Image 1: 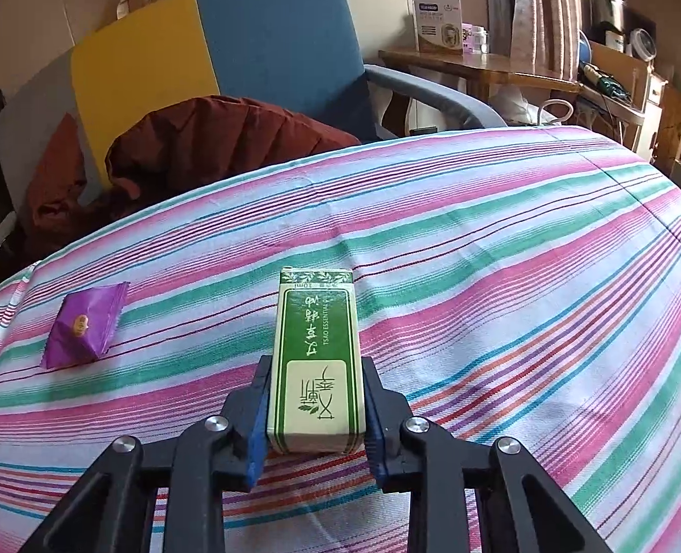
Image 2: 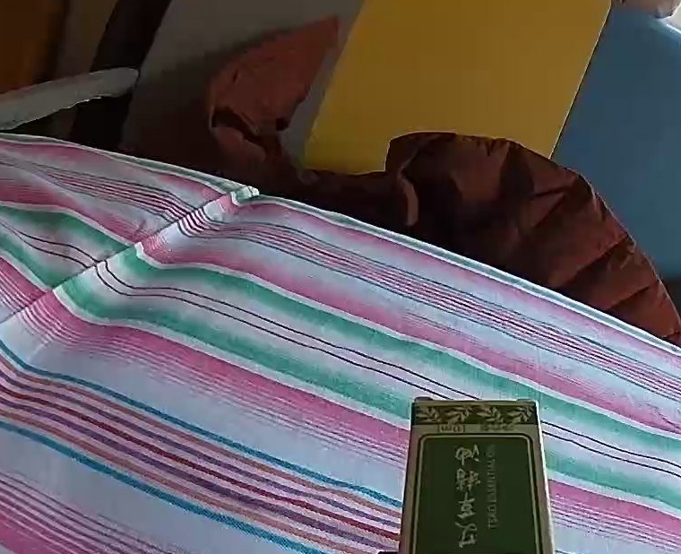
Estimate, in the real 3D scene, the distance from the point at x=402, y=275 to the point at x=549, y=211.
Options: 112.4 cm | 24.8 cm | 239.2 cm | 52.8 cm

24.8 cm

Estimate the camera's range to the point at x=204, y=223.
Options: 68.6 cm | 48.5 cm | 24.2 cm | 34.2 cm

34.2 cm

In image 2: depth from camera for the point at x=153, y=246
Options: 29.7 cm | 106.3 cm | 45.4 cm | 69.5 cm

29.7 cm

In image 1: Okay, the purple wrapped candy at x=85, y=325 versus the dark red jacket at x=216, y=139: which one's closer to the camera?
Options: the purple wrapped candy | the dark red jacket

the purple wrapped candy

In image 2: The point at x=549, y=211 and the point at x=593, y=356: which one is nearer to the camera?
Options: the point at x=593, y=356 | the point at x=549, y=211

the point at x=593, y=356

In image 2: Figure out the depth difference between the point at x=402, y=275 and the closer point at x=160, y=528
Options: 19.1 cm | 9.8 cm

19.1 cm

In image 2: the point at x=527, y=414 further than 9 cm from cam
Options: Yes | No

Yes

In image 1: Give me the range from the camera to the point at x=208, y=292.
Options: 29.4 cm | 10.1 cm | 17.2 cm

17.2 cm

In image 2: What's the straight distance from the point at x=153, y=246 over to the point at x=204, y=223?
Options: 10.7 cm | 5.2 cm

5.2 cm

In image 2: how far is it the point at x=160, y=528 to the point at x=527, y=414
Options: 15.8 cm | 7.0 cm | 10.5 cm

10.5 cm

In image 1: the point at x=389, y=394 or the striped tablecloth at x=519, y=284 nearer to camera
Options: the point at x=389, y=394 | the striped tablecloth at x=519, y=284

the point at x=389, y=394

